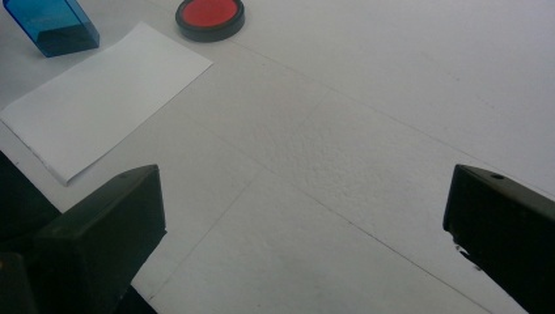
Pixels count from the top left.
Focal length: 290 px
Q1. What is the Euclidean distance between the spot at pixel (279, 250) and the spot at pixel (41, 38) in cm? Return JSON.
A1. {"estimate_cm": 28.1}

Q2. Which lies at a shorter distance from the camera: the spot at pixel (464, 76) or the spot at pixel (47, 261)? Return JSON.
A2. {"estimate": "spot at pixel (47, 261)"}

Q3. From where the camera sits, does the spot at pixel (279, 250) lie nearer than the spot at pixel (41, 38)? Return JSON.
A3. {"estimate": true}

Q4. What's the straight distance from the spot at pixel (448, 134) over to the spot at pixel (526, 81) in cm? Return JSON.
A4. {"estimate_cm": 9.4}

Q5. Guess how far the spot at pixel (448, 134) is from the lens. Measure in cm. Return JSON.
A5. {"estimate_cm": 21.0}

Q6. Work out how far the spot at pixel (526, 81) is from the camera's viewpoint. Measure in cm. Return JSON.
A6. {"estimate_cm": 23.3}

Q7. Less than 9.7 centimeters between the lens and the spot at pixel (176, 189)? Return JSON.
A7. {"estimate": false}

